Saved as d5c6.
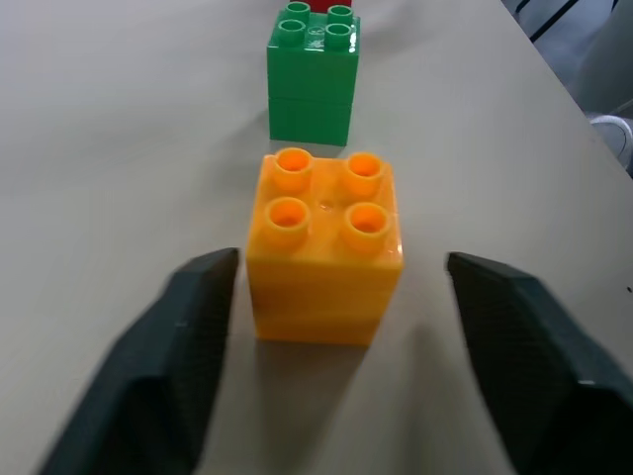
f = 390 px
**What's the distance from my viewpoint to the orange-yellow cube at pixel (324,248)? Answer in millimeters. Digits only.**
79

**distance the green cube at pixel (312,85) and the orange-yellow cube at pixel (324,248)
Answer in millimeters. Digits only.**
83

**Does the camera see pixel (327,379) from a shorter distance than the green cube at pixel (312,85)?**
Yes

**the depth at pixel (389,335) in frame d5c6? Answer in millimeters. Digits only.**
102

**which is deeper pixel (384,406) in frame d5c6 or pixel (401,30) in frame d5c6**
pixel (401,30) in frame d5c6

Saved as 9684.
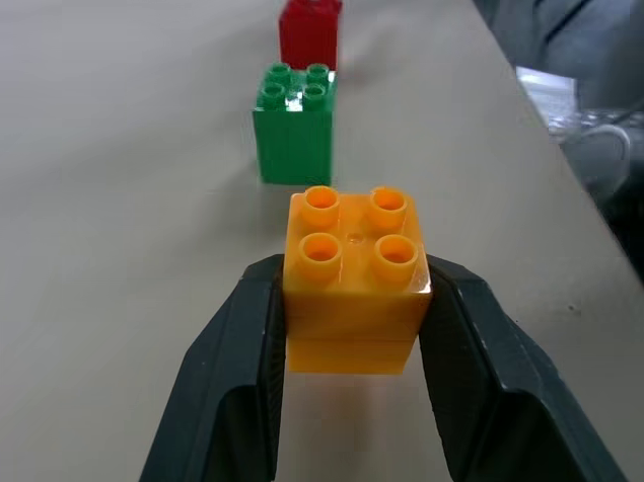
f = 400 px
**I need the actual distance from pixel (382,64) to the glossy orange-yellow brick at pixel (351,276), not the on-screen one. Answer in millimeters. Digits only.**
196

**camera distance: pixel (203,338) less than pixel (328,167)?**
Yes

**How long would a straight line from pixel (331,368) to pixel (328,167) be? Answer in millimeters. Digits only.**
91

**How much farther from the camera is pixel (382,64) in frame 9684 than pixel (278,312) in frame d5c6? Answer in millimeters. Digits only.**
151

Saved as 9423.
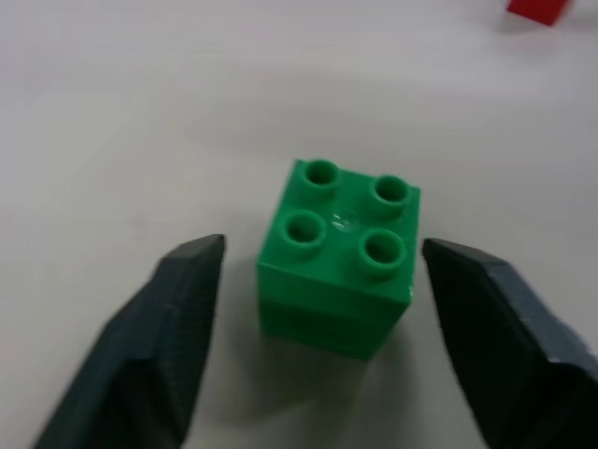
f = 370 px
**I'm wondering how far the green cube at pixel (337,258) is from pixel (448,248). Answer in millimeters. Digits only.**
30

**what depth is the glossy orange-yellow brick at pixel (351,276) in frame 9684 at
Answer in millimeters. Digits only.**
86

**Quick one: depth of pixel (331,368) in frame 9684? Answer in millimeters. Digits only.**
107

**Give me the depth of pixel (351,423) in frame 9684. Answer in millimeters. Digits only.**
103

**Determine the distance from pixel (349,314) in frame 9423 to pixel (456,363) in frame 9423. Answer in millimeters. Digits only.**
26

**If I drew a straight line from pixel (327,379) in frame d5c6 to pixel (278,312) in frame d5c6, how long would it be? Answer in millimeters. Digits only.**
21

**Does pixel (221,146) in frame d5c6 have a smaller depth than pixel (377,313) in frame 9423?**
No

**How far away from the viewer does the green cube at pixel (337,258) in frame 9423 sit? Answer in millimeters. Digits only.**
81

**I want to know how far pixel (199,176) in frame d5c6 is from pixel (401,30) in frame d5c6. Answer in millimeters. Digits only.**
151

